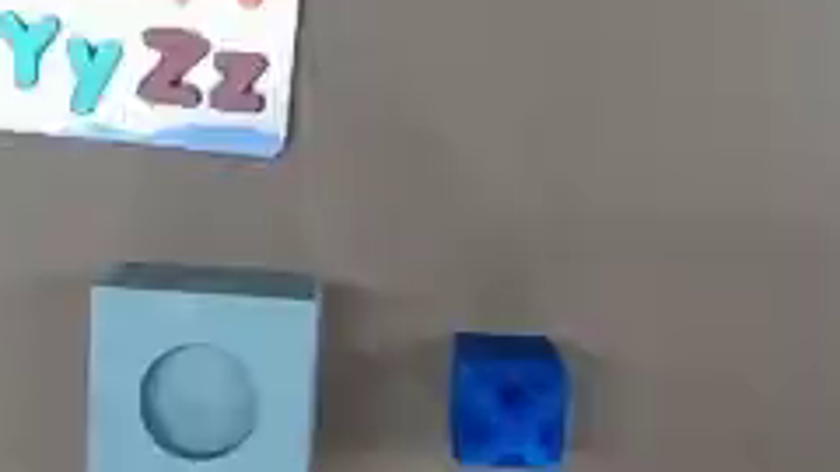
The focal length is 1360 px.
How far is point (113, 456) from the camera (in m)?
0.56
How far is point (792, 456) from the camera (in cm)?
64.0
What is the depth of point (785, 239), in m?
0.62
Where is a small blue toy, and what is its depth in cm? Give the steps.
Pixel: (512, 382)
Edges: (453, 402), (568, 402)
Size in the image = 568 - 453 = 115 px
Actual size: about 4.7 cm
Depth = focal length * actual size / size in the image = 1360 * 4.7 / 115 = 55.6 cm
